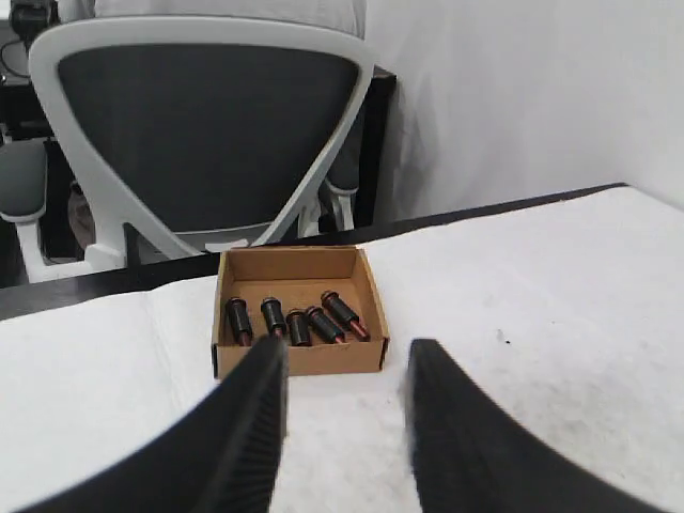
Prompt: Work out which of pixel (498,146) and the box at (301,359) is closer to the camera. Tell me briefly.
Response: That would be the box at (301,359).

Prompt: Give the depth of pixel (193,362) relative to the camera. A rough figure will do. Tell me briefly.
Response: Looks like 475mm.

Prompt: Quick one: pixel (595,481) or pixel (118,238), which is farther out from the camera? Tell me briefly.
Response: Pixel (118,238) is further.

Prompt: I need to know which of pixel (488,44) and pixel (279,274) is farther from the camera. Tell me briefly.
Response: Pixel (488,44) is the more distant one.

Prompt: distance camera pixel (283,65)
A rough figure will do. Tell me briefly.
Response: Pixel (283,65) sits about 739mm away.

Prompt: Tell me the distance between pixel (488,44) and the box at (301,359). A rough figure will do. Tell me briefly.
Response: Somewhere around 958mm.

